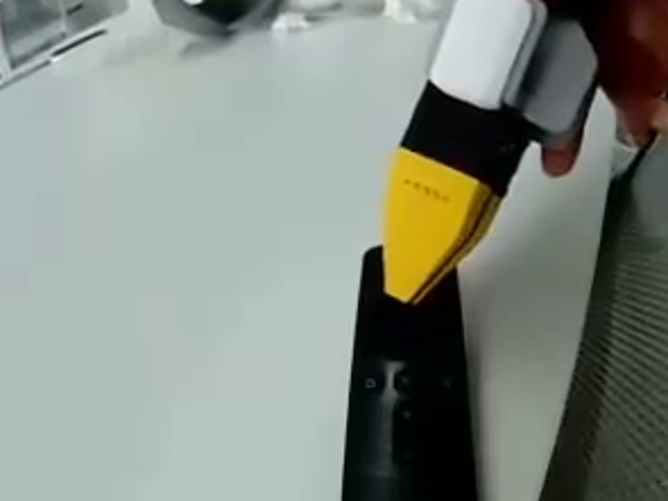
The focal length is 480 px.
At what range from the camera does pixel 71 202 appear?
29.7 centimetres

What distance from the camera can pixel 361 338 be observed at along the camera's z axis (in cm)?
15.8

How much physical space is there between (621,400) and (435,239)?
0.306 feet

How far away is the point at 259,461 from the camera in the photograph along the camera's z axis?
146 mm

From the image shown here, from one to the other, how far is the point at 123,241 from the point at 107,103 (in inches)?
10.76

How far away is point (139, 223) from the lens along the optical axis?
0.26 metres

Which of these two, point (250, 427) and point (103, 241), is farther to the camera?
point (103, 241)

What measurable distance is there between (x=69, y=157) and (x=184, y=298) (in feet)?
0.80

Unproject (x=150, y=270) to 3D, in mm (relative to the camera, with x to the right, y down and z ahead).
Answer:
(-92, 8, 227)

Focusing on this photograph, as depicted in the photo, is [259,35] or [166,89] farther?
[259,35]

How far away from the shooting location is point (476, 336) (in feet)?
0.56

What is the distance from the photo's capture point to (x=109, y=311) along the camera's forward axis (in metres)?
0.21

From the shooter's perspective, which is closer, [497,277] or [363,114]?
[497,277]

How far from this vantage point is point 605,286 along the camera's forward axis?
0.623 ft

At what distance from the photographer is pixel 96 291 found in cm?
22.3

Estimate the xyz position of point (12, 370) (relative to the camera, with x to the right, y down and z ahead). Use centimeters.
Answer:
(-16.0, 5.1, 19.0)

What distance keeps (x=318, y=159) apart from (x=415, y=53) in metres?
0.20
